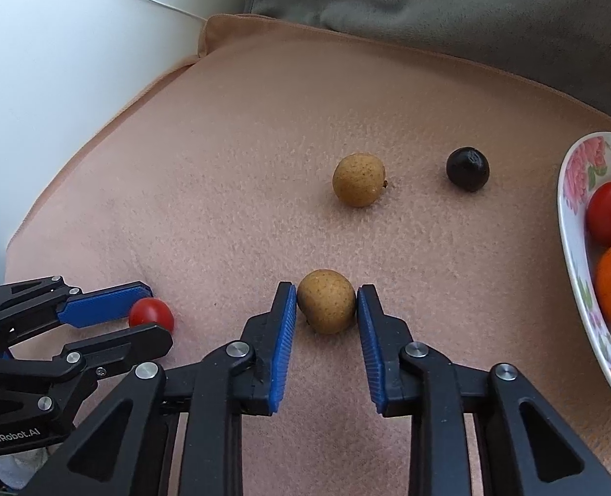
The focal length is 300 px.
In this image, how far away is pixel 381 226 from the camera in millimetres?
149

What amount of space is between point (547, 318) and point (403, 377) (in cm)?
8.7

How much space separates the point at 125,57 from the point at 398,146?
32.5 cm

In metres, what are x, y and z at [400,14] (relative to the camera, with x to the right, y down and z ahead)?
(0.079, -0.198, 0.189)

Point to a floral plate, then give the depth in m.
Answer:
(580, 182), 0.105 m

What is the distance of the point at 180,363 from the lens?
13.2 cm

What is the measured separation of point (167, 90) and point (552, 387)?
42.2 centimetres

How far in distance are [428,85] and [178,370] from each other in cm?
23.9

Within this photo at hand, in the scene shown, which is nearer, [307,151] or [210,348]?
[210,348]

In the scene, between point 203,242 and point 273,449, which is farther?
point 203,242

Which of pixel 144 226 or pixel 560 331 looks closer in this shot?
pixel 560 331

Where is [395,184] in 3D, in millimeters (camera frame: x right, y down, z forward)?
(50, -35, 159)

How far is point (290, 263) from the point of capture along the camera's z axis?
0.150m

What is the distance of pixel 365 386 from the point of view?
11.3 centimetres

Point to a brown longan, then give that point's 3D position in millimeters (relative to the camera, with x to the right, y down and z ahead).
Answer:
(326,307), at (8, 24, 118)

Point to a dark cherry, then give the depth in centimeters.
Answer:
[467, 168], 13.4 centimeters

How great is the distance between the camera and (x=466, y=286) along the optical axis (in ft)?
0.401

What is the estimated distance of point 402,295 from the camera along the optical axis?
0.129m

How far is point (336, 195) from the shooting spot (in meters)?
0.154

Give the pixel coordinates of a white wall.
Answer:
[29,55]

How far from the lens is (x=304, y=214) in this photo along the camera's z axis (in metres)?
0.164
